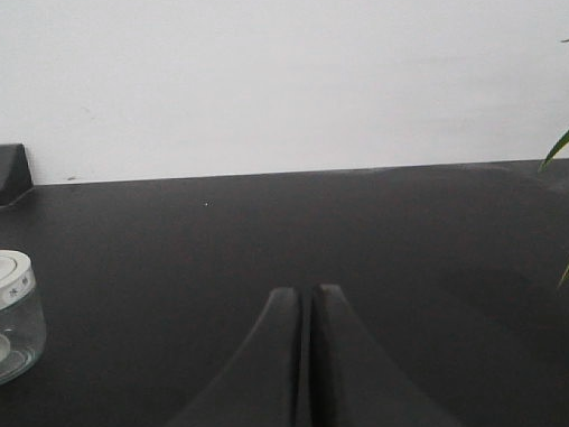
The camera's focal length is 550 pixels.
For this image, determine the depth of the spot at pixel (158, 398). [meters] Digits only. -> 0.402
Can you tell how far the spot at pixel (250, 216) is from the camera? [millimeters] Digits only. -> 707
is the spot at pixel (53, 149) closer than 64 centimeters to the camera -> No
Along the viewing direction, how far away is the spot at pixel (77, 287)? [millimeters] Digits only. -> 562
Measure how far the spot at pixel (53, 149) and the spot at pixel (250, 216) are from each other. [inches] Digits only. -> 14.2
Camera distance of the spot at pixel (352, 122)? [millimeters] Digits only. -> 851
